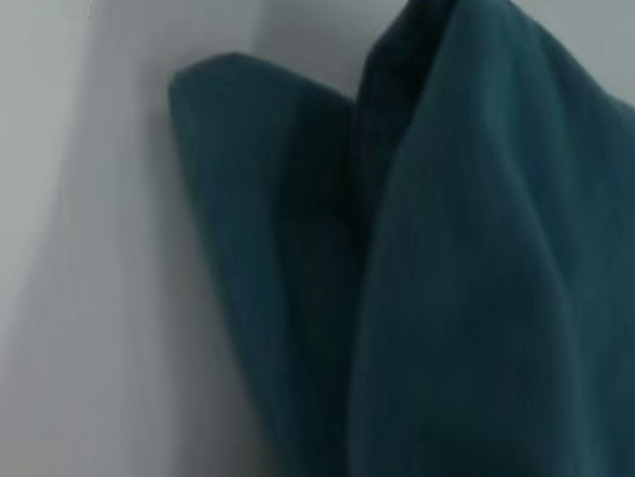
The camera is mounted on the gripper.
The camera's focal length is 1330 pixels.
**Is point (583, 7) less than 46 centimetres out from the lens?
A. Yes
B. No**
A

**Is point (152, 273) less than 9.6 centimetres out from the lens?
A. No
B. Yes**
A

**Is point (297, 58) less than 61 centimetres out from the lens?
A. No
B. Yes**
B

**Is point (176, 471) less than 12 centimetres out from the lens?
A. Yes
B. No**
B

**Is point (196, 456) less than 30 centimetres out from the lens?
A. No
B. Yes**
B

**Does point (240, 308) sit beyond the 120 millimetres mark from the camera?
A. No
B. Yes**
B

